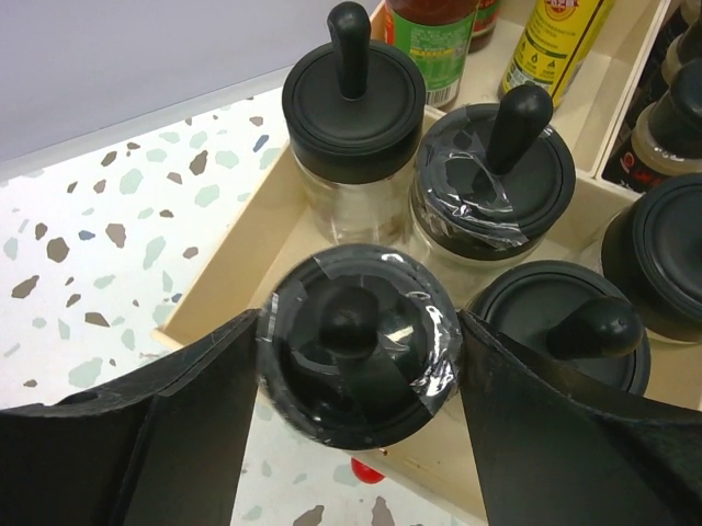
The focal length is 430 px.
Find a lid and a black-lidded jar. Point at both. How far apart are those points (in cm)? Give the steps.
Lid: at (354, 93), depth ~ 17.7 cm
Black-lidded jar: at (647, 251), depth ~ 15.7 cm
Gap in the image plane ~ 12.6 cm
Depth gap = 17.7 - 15.7 = 2.0 cm
Straight-line distance = sqrt(gap in the image plane**2 + depth gap**2) = sqrt(12.6**2 + 2.0**2) = 12.8 cm
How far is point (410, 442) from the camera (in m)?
0.240
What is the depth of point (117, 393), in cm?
7.8
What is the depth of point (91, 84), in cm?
30.0
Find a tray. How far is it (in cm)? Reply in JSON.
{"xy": [274, 235], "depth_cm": 25.9}
